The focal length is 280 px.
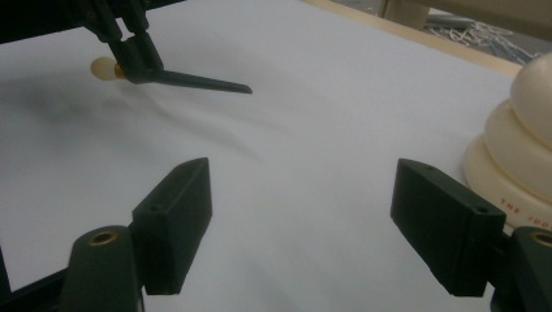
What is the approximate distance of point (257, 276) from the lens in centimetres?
17.9

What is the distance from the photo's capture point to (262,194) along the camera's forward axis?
0.732 feet

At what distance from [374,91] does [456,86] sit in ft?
0.33

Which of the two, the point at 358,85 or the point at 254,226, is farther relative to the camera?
the point at 358,85

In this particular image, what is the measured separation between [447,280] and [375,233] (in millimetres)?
128

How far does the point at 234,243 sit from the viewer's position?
194mm

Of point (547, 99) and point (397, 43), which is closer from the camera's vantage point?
point (547, 99)

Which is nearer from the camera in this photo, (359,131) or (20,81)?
(359,131)

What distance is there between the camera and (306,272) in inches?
7.11

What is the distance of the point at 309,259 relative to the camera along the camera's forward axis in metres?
0.19

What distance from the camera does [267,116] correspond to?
11.41 inches

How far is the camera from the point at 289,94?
0.32 metres

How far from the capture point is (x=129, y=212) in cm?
21.1

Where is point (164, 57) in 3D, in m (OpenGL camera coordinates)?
(-0.147, 0.130, -0.373)

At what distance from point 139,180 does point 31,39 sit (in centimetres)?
34.9

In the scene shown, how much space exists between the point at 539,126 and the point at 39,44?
555mm

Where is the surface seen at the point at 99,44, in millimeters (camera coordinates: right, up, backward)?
(-249, 157, -397)

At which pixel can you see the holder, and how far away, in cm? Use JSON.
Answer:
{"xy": [520, 161], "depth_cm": 17.8}
